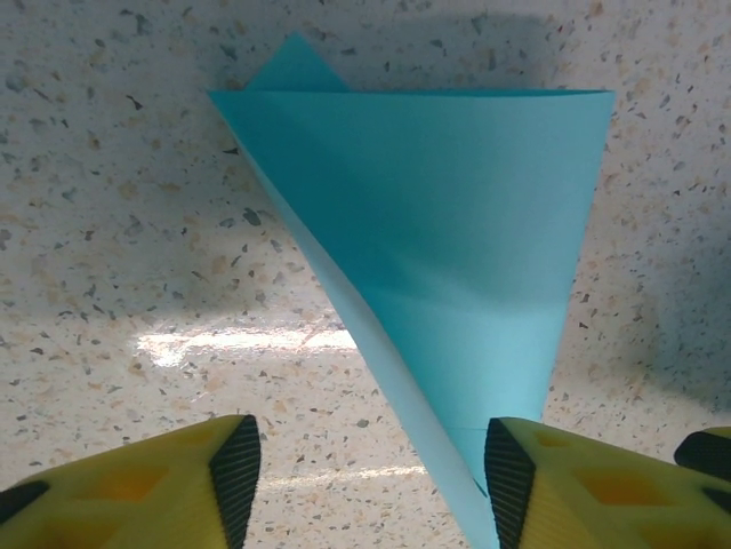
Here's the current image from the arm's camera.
Input: How far does the spot at column 641, row 70 lie from the point of view of this shot? Tell me briefly.
Output: The spot at column 641, row 70 sits about 11.5cm away.
Input: How far does the spot at column 563, row 222 lie from the point of view of this shot? Tell me briefly.
Output: The spot at column 563, row 222 sits about 12.0cm away.
Input: How far does the spot at column 205, row 193 lie from the point of view of this shot? Tell me briefly.
Output: The spot at column 205, row 193 sits about 10.4cm away.
Input: How far does the spot at column 431, row 418 lie from the point of view of this shot? Tell me briefly.
Output: The spot at column 431, row 418 sits about 14.5cm away.
Input: How far does the spot at column 193, row 247 lie from the point of view of this shot? Tell me briefly.
Output: The spot at column 193, row 247 sits about 10.9cm away.
Input: How far does the spot at column 679, row 199 lie from the point of view of this shot? Tell me briefly.
Output: The spot at column 679, row 199 sits about 13.3cm away.
Input: depth from camera for the spot at column 158, row 230
Tell me briefly.
Output: 10.5cm, roughly.
